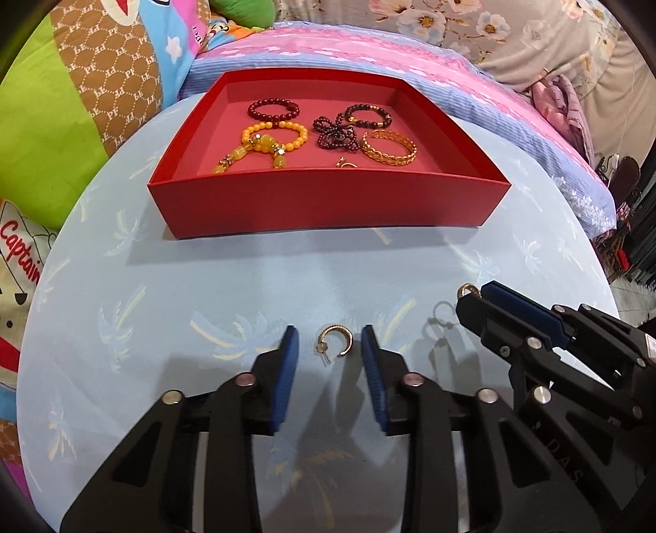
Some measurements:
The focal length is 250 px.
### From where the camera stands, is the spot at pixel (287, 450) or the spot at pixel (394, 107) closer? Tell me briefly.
The spot at pixel (287, 450), by the look of it.

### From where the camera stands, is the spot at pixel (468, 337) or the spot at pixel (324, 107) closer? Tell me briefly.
The spot at pixel (468, 337), by the look of it.

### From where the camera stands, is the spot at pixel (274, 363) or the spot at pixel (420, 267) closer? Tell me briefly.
The spot at pixel (274, 363), by the look of it.

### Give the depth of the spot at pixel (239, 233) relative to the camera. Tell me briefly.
It's roughly 15.5 centimetres from the lens.

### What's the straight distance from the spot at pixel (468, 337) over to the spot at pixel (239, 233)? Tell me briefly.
15.9 centimetres or so.

